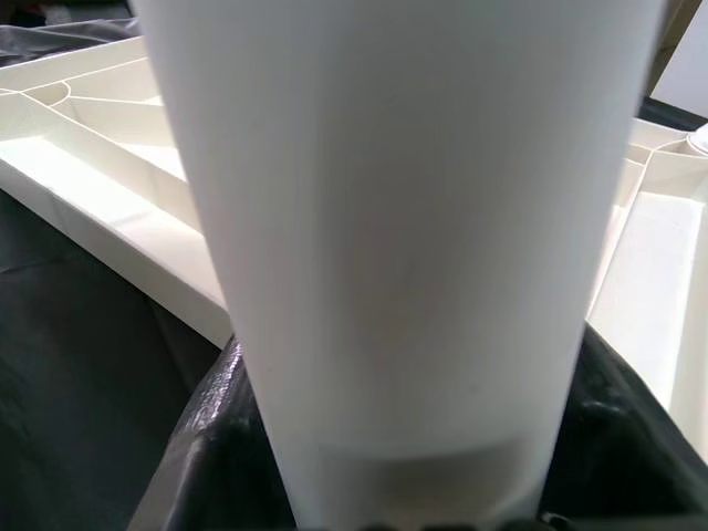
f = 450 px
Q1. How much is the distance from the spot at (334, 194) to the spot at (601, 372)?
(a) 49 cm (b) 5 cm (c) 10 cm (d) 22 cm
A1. (b)

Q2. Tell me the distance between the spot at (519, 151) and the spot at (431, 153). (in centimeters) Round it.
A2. 1 cm.

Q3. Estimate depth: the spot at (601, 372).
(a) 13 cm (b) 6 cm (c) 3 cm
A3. (b)

